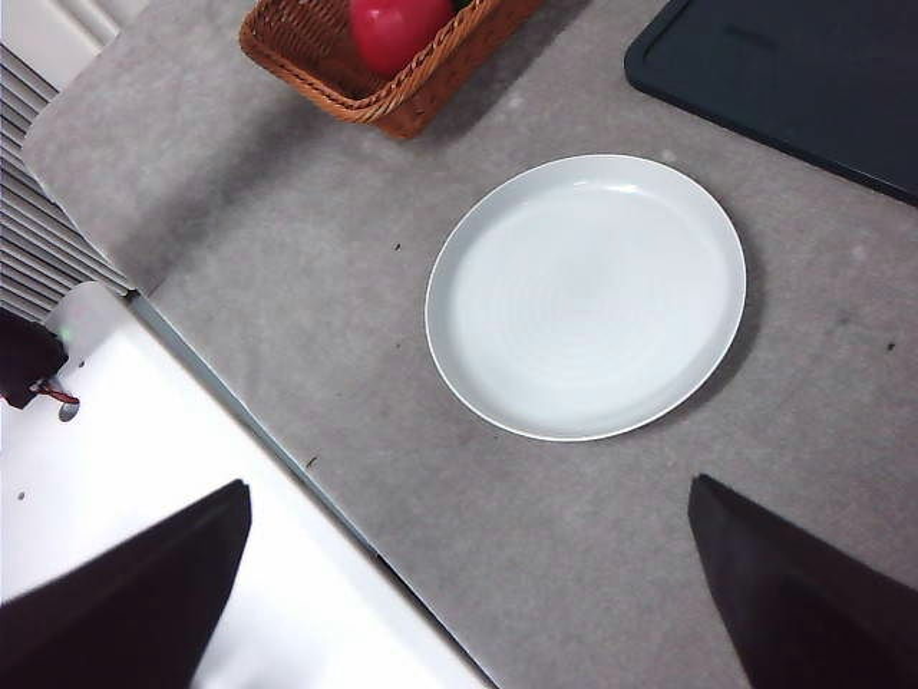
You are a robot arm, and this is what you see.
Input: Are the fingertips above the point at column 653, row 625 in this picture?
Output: yep
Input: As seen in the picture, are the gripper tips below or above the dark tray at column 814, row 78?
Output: below
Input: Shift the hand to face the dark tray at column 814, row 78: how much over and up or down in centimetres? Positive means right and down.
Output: [21, -8]
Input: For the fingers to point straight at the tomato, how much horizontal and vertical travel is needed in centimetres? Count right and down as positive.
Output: [-5, -11]
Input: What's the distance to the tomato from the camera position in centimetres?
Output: 45
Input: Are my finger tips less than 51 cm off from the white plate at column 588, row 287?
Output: yep
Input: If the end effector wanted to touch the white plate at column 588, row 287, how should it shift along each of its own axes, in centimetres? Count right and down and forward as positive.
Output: [7, 4, 27]
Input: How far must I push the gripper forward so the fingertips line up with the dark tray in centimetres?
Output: 32
